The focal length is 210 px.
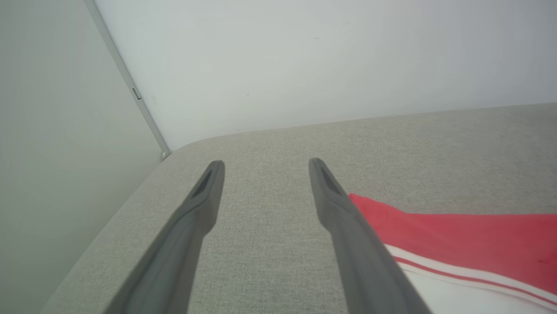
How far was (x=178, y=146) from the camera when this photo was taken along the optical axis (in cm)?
79.2

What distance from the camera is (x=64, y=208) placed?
450mm

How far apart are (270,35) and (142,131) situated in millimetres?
507

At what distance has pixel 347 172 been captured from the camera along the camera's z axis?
31.2cm

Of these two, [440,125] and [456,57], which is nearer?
[440,125]

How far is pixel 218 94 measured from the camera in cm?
66.0

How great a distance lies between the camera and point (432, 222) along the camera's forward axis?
0.22 m

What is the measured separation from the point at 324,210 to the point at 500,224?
0.796 ft

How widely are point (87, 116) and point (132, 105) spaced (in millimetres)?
154

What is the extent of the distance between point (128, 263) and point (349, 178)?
306 millimetres

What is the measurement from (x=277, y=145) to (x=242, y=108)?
0.985ft

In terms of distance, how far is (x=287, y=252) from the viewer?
22.7cm

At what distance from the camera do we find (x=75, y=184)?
18.83 inches

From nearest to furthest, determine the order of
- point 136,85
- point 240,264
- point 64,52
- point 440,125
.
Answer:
point 240,264
point 440,125
point 64,52
point 136,85

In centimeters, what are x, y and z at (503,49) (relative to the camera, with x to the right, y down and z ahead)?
(56.6, -25.1, 50.2)

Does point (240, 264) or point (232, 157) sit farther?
point (232, 157)

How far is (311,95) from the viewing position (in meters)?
0.63

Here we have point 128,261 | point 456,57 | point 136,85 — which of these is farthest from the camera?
point 136,85

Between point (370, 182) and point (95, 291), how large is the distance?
363mm

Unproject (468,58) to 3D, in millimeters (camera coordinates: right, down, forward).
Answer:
(485, -233, 524)

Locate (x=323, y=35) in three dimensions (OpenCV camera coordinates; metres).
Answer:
(0.115, -0.289, 0.539)

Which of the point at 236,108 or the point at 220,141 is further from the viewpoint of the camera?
the point at 236,108

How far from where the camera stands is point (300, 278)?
20.5 cm
